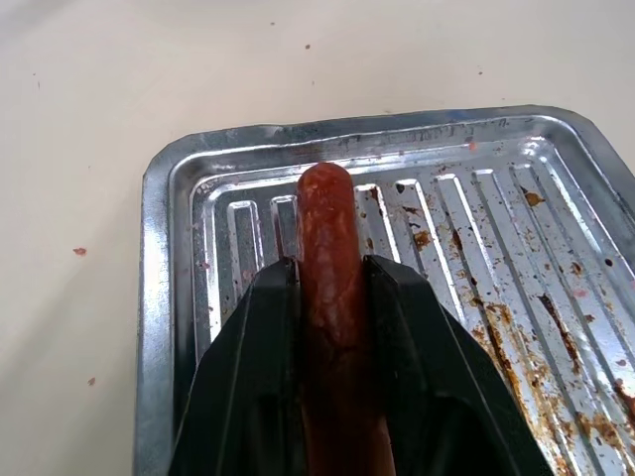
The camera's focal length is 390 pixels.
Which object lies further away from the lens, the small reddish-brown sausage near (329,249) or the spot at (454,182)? spot at (454,182)
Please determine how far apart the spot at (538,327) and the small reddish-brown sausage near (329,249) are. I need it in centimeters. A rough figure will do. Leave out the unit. 7
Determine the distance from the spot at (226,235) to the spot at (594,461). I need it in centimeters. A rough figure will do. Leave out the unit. 11
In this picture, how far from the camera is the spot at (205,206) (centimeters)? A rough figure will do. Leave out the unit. 11
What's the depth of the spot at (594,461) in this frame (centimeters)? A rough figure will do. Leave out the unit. 9
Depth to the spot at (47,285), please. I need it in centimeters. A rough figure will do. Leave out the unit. 11
